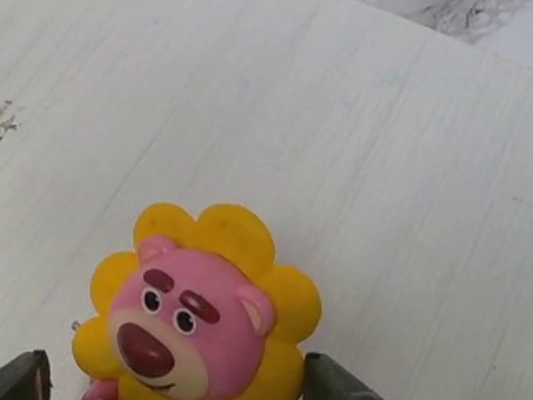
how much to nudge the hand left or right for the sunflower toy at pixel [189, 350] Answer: right: 0.4cm
